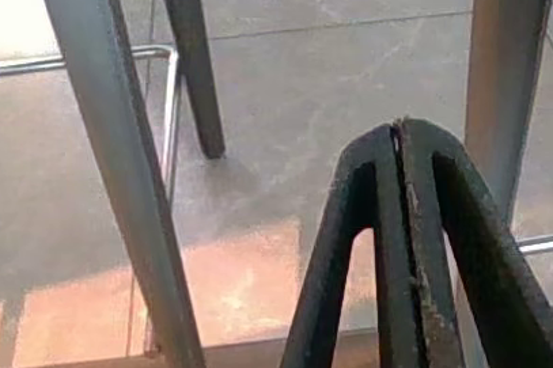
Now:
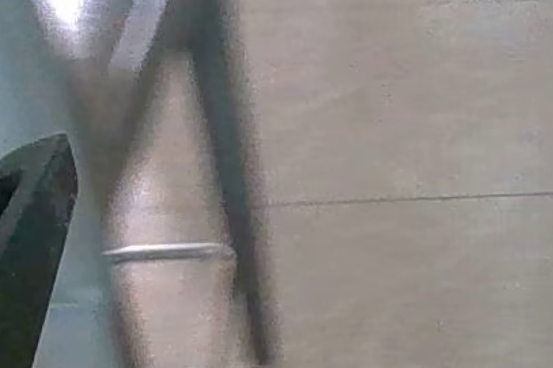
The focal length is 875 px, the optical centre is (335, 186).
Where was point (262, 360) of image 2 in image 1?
[212, 152]
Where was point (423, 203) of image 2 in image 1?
[346, 28]
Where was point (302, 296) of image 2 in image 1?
[244, 106]
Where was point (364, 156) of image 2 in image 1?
out of view
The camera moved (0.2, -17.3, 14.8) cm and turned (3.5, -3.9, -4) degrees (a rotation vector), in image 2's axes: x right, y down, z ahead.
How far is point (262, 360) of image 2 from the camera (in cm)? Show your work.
In image 1: (212, 152)
Lens distortion: small
Without the rotation = (212, 152) rotated by (-3.5, 3.9, 4) degrees = (273, 199)
Disparity in y = 199 - 360 = -161 px
Pixels from centre = 199 - 186 = 13 px
Depth = (focal length * move down - pixels from centre * move ahead) / disparity = (875 * (-17.3) - 13 * 14.8) / (-161) = (-15137.5 - 192.4) / (-161) = -15329.9 / (-161) = 95.2 cm
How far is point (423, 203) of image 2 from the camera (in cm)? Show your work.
In image 1: (346, 28)
Lens distortion: small
Without the rotation = (346, 28) rotated by (-3.5, 3.9, 4) degrees = (414, 85)
Disparity in y = 85 - 203 = -118 px
Pixels from centre = 85 - 186 = -101 px
Depth = (focal length * move down - pixels from centre * move ahead) / disparity = (875 * (-17.3) - (-101) * 14.8) / (-118) = (-15137.5 - (-1494.8)) / (-118) = -13642.7 / (-118) = 115.6 cm
